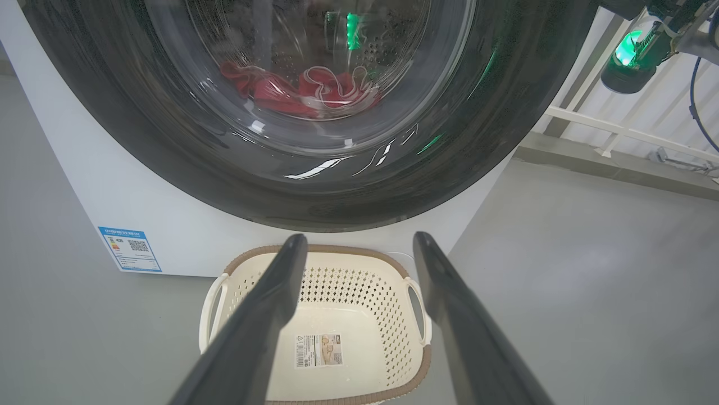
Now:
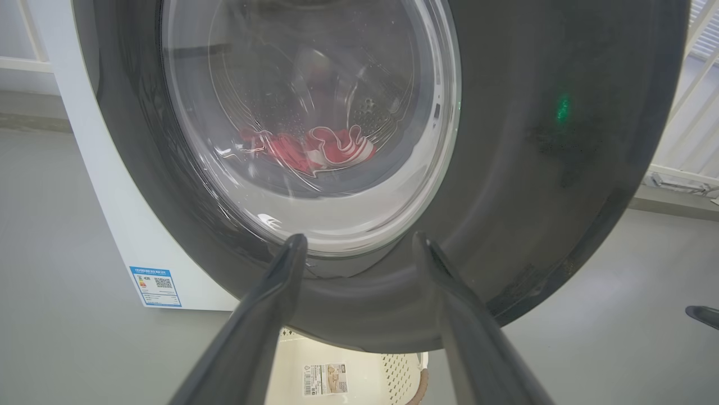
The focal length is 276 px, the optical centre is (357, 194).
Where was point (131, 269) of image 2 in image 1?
[101, 229]
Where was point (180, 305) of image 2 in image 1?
[159, 270]
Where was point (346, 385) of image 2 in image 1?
[341, 357]
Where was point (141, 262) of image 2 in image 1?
[111, 222]
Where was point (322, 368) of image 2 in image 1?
[315, 338]
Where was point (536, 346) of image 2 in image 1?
[535, 318]
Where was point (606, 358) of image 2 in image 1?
[605, 332]
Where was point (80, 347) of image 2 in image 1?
[50, 314]
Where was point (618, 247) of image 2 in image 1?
[618, 222]
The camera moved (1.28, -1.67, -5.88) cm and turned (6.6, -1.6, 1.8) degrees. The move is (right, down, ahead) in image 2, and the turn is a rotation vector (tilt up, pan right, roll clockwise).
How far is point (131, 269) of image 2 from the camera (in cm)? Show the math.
Same point in image 1: (101, 229)
Lens distortion: too large to triangulate
Depth ≈ 47.8 cm
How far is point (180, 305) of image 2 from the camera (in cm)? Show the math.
Same point in image 1: (159, 270)
Lens distortion: small
Without the rotation = (159, 270) rotated by (-6.6, 1.6, -1.8) degrees = (166, 310)
Shift in x = 166 − 180 = -14 px
Pixels from centre = 166 − 357 = -191 px
Depth = (focal length × move right − pixels from centre × move ahead) ÷ shift = (276 × 1.28 − (-191) × (-5.88)) ÷ (-14) = (353.28 − 1123.08) ÷ (-14) = -769.8 ÷ (-14) = 55.0 cm
